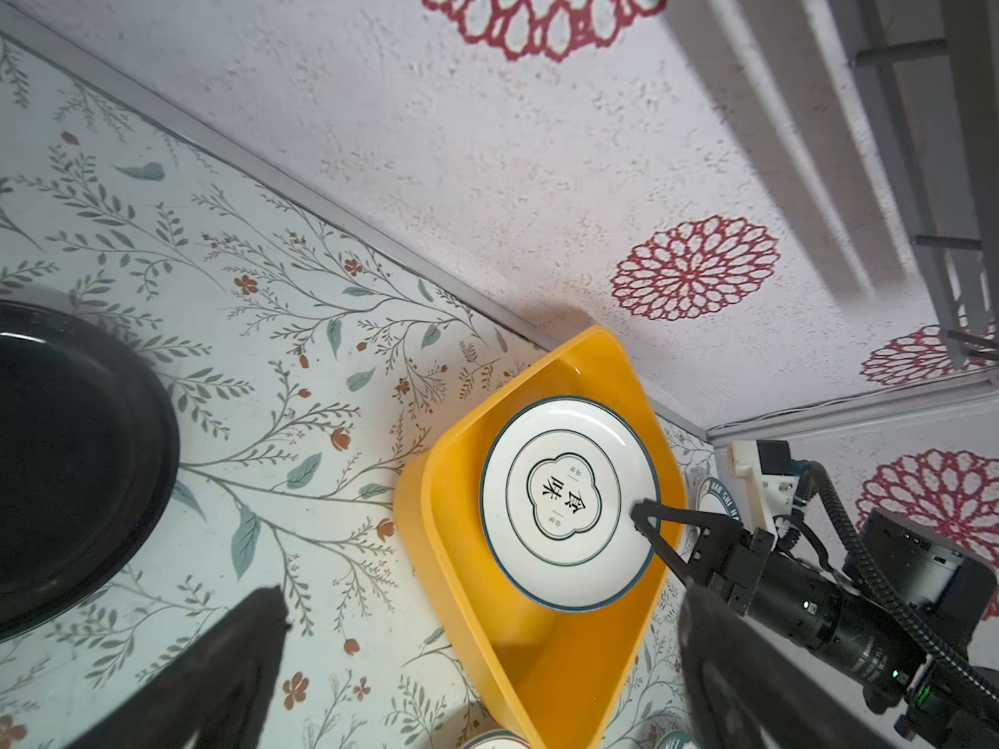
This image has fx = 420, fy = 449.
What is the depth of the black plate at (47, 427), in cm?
19.5
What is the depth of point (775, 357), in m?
0.613
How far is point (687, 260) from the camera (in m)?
0.458
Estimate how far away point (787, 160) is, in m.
0.348
